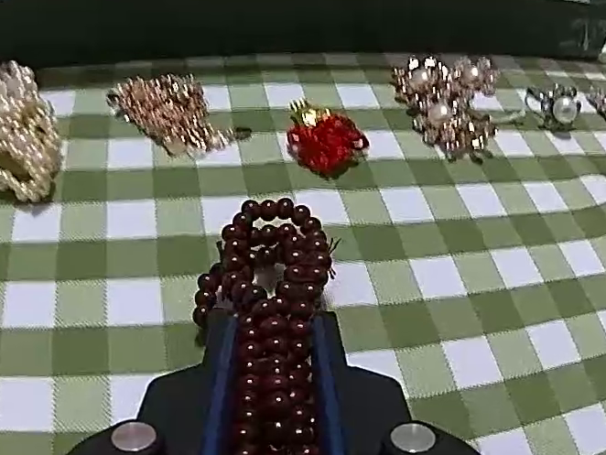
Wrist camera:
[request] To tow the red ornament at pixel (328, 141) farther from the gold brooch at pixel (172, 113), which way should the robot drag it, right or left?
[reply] right
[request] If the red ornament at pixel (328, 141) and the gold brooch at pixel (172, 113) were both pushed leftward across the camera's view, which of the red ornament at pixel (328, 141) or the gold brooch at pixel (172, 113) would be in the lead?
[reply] the gold brooch
